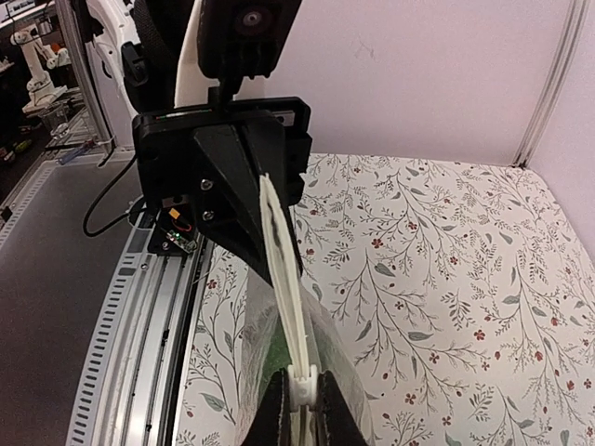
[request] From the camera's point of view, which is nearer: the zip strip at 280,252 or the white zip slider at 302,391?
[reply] the white zip slider
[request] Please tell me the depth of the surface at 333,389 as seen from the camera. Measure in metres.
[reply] ~0.08 m
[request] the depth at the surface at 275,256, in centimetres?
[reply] ~12 cm
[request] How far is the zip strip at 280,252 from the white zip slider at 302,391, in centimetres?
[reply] ~5 cm
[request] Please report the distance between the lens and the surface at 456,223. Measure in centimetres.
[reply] ~50 cm
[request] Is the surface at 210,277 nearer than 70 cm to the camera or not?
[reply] yes
